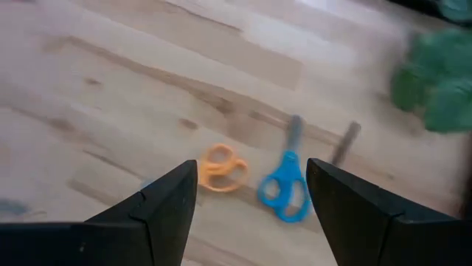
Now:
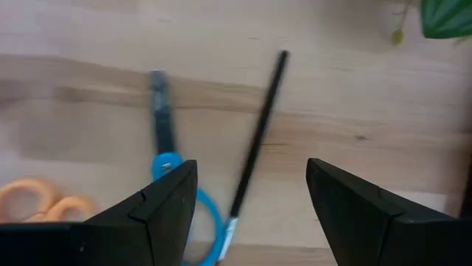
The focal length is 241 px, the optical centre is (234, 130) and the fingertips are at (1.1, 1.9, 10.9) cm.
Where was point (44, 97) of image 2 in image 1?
[244, 113]
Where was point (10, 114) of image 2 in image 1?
[228, 117]
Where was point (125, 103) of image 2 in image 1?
[277, 126]
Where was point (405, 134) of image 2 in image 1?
[417, 183]
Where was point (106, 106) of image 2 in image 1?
[269, 124]
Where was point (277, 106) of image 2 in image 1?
[350, 149]
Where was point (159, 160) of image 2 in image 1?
[288, 153]
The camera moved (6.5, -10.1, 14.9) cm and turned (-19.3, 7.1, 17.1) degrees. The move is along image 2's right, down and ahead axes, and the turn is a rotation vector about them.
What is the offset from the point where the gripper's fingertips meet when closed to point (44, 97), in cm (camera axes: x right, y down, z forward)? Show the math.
In image 1: (244, 113)
Lens distortion: small
Corrected for the turn = (244, 113) rotated by (19.3, -7.1, -17.1) degrees = (195, 29)
Disparity in x = 195 - 44 = 151 px
Pixels from centre = 195 - 234 = -39 px
Depth = (focal length · move right - pixels from centre · move ahead) / disparity = (241 · 6.5 - (-39) · 14.9) / 151 = (1566.5 - (-581.1)) / 151 = 2147.6 / 151 = 14.2 cm
Right of the camera ≈ -11.4 cm
Down from the camera ≈ -2.0 cm
Offset = (right, down, depth) - fingertips = (-11.4, -2.0, 14.2) - (1.1, 1.9, 10.9) = (-12.5, -3.9, 3.3) cm
Would closing now pinch that exact spot? no
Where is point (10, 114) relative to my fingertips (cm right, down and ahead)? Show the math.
In image 1: (228, 117)
Lens distortion: small
Corrected for the turn = (228, 117) rotated by (19.3, -7.1, -17.1) degrees = (180, 39)
Disparity in x = 180 - 10 = 170 px
Pixels from centre = 180 - 234 = -54 px
Depth = (focal length · move right - pixels from centre · move ahead) / disparity = (241 · 6.5 - (-54) · 14.9) / 170 = (1566.5 - (-804.6)) / 170 = 2371.1 / 170 = 13.9 cm
Right of the camera ≈ -13.1 cm
Down from the camera ≈ -0.9 cm
Offset = (right, down, depth) - fingertips = (-13.1, -0.9, 13.9) - (1.1, 1.9, 10.9) = (-14.2, -2.8, 3.0) cm
Would closing now pinch that exact spot? no
